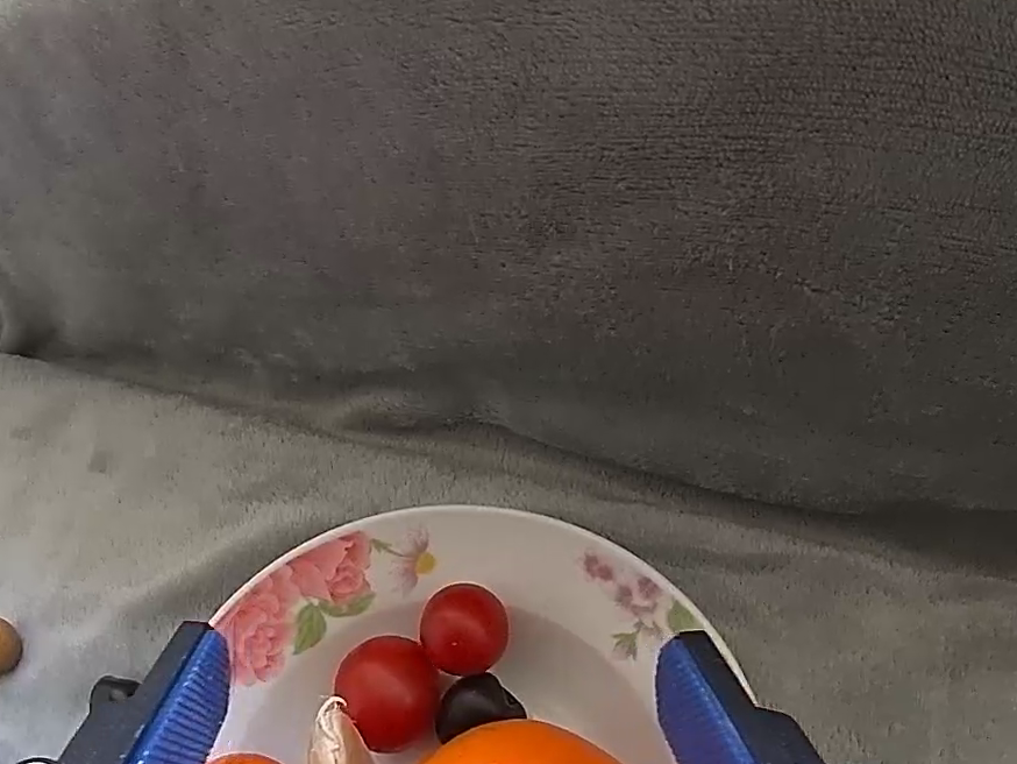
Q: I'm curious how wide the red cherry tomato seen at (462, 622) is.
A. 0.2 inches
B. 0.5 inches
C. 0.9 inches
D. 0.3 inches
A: C
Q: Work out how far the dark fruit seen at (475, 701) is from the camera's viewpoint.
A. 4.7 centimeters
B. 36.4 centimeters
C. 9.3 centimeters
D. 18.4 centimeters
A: D
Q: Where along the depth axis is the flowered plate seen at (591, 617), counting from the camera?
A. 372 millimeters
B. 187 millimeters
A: B
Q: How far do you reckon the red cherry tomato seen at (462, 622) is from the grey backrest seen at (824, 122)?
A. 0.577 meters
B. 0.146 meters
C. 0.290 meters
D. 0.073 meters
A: B
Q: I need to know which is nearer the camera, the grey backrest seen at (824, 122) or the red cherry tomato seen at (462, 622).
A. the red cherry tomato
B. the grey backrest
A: B
